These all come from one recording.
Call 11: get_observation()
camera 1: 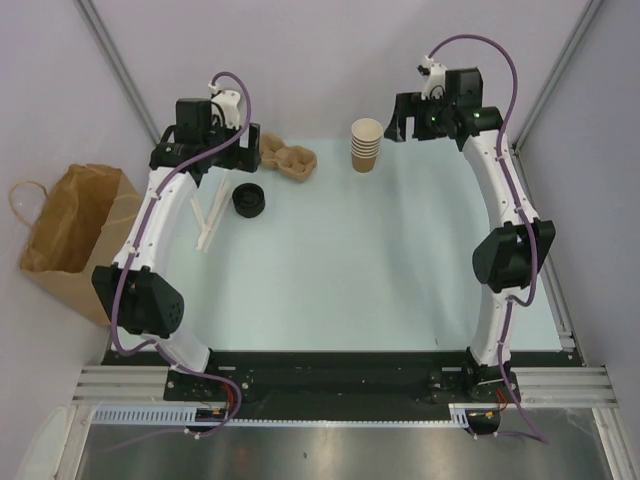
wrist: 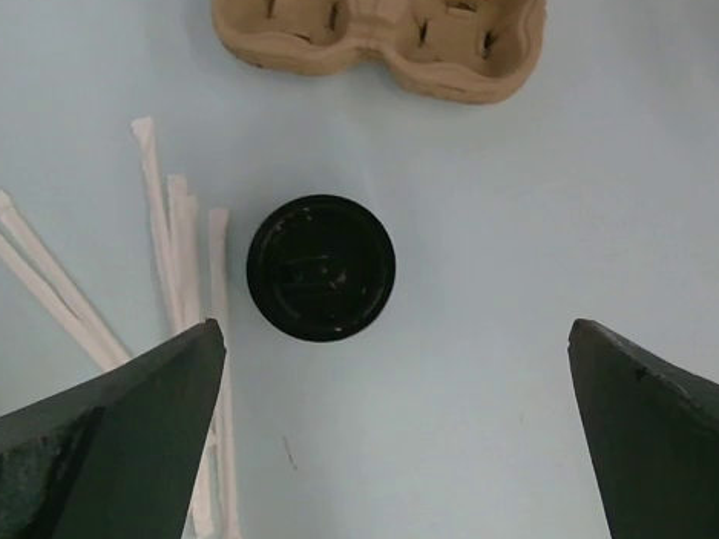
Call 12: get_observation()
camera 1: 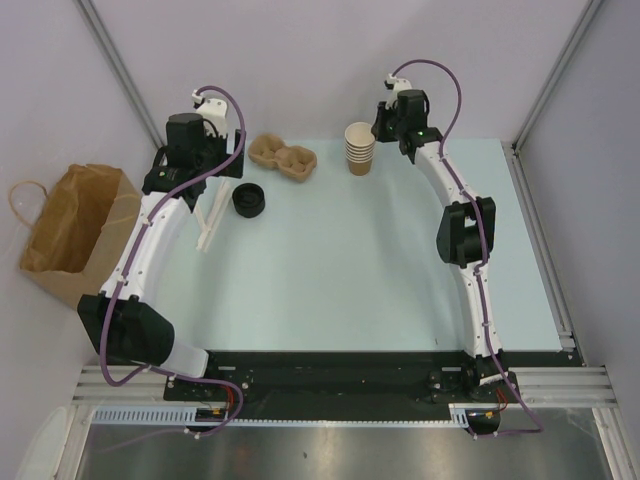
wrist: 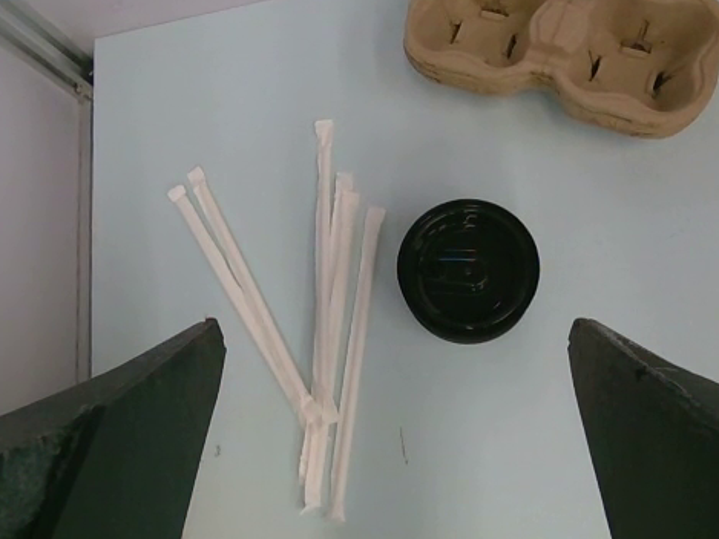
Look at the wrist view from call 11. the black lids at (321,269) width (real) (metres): 0.089
